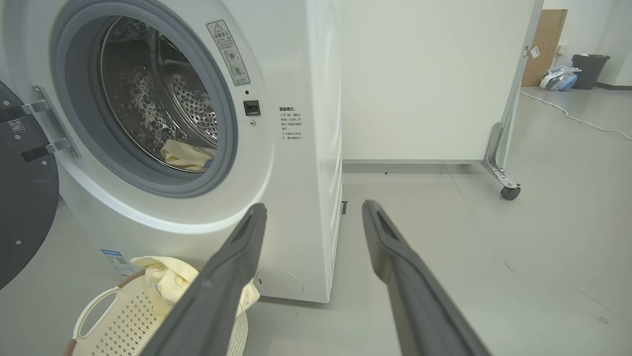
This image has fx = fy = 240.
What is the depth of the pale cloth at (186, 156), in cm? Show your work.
Physical size ~ 5.6 cm
Edge pixels: (184, 168), (189, 145)
Apparent size = sqrt((189 - 184)**2 + (168 - 145)**2) = 24 px
Distance from the camera = focal length * physical size / apparent size = 240 * 5.6 / 24 = 56.0 cm
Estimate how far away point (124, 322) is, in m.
0.51
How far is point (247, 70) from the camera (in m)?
0.33
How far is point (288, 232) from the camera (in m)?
0.45
